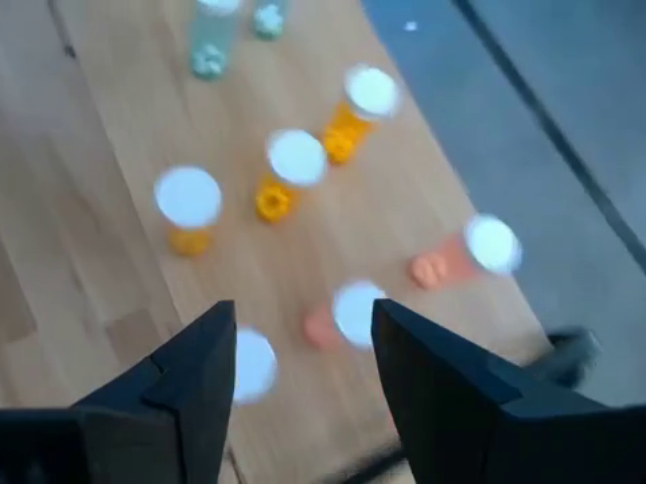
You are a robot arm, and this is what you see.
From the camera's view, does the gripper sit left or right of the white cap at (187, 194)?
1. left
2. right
2. right
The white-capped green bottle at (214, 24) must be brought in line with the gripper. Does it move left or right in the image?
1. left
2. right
2. right
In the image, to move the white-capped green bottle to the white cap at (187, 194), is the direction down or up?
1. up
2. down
2. down
